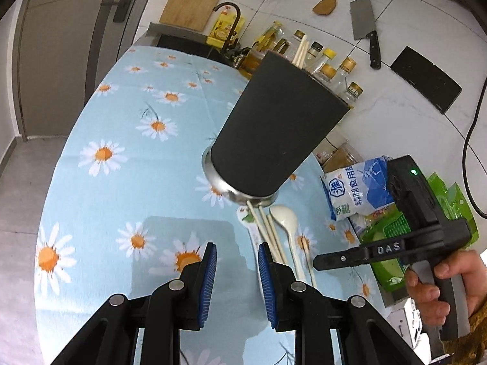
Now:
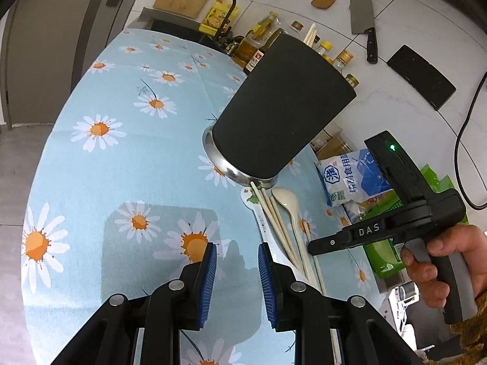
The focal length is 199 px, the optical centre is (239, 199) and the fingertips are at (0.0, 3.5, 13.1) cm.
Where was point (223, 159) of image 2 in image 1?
[220, 179]
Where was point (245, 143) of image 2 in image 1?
[240, 164]
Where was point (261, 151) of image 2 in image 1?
[256, 171]
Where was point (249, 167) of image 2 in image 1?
[246, 186]
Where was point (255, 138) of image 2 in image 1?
[249, 158]
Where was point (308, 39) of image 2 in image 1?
[299, 55]
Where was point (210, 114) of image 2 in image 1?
[211, 132]
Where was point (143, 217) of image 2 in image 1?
[141, 236]
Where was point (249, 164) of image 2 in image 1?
[246, 183]
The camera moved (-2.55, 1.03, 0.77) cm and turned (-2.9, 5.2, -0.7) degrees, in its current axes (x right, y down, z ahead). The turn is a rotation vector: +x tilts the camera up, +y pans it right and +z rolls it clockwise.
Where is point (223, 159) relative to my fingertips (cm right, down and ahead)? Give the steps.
Same point in image 1: (220, 179)
Lens distortion: small
Without the rotation = (220, 179) rotated by (2.9, -5.2, 0.7) degrees = (202, 168)
Shift in x = 202 - 223 = -21 px
Pixels from centre = 202 - 239 = -37 px
Depth = (focal length · move right - pixels from centre · move ahead) / shift = (199 · (-2.55) - (-37) · 0.77) / (-21) = (-507.45 - (-28.49)) / (-21) = -478.96 / (-21) = 22.8 cm
Right of the camera = (x - centre x) · depth / focal length = (223 - 239) · 22.8 / 199 = -1.8 cm
Down from the camera = (y - centre y) · depth / focal length = (159 - 199) · 22.8 / 199 = -4.6 cm
Offset = (right, down, depth) - fingertips = (-1.8, -4.6, 22.8) - (0.0, 3.5, 13.1) = (-1.8, -8.1, 9.7) cm
Is that point where the fingertips would close? no
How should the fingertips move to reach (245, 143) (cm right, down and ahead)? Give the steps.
Same point in image 1: (240, 164)
Lens distortion: small
Without the rotation = (240, 164) rotated by (2.9, -5.2, 0.7) degrees = (222, 153)
Shift in x = 222 - 245 = -23 px
Pixels from centre = 222 - 239 = -17 px
Depth = (focal length · move right - pixels from centre · move ahead) / shift = (199 · (-2.55) - (-17) · 0.77) / (-23) = (-507.45 - (-13.09)) / (-23) = -494.36 / (-23) = 21.5 cm
Right of the camera ≈ 0.7 cm
Down from the camera ≈ -6.3 cm
Offset = (right, down, depth) - fingertips = (0.7, -6.3, 21.5) - (0.0, 3.5, 13.1) = (0.7, -9.8, 8.4) cm
Is that point where the fingertips would close? no
